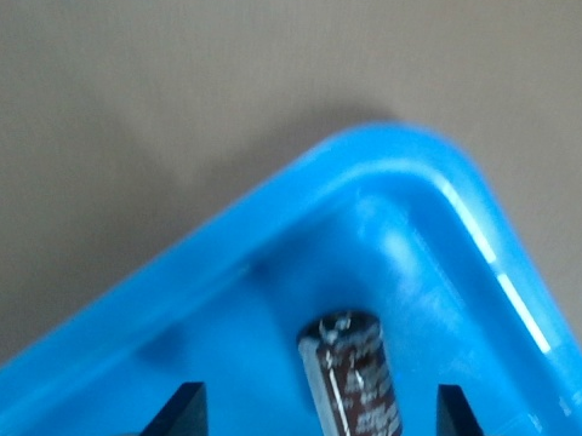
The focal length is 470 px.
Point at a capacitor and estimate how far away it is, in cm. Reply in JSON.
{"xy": [353, 386], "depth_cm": 15.7}
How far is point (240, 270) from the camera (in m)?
0.17
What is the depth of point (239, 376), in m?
0.18
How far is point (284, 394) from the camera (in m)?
0.18
